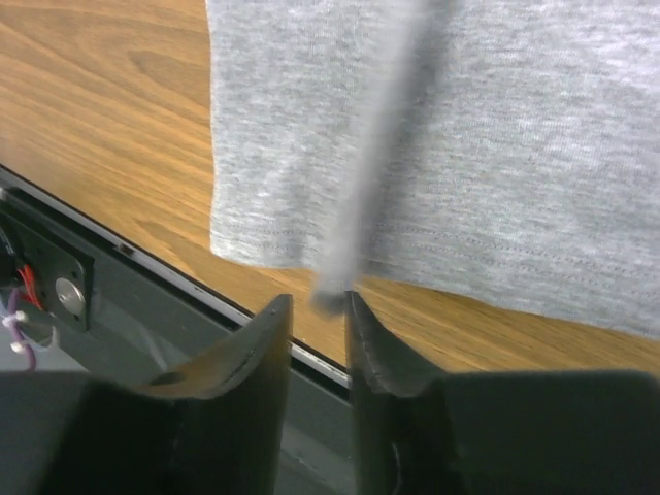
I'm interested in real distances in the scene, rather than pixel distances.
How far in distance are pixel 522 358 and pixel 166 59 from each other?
21.4 centimetres

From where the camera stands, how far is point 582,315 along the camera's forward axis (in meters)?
0.149

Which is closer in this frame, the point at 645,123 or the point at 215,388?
the point at 215,388

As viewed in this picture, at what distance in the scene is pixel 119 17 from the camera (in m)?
0.204

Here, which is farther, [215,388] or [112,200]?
[112,200]

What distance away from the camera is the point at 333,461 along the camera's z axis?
238mm

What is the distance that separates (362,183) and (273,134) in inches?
1.86

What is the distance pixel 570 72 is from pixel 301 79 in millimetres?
99

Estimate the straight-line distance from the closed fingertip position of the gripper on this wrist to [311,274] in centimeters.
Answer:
5.3

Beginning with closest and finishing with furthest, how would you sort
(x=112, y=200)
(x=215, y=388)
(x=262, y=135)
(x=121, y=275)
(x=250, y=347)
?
1. (x=215, y=388)
2. (x=250, y=347)
3. (x=262, y=135)
4. (x=112, y=200)
5. (x=121, y=275)

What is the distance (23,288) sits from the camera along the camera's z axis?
0.341 meters

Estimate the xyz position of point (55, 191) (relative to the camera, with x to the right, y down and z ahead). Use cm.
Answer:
(-19.3, -4.1, 28.1)

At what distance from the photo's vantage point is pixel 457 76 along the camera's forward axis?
142 mm

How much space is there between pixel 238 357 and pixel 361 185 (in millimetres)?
105

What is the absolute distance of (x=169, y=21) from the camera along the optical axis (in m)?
0.191

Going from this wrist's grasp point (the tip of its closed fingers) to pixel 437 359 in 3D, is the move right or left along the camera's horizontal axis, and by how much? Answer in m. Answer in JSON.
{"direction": "right", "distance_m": 0.053}

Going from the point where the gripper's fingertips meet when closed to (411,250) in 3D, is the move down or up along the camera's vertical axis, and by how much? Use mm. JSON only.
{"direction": "up", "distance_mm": 19}

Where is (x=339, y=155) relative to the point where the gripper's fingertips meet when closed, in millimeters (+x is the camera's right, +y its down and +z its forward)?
(9, -59, 23)

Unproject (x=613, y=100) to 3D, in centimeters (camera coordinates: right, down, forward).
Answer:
(8.7, -4.6, 12.5)

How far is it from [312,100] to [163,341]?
7.80 inches

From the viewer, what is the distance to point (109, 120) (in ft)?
0.764

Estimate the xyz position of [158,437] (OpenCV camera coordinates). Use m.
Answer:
(-0.018, 0.019, 0.041)

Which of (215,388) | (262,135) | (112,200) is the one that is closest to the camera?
(215,388)

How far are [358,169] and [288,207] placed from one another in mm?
41

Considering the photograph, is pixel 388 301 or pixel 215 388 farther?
pixel 388 301

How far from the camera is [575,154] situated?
0.133m

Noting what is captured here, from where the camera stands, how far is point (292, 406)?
239 mm
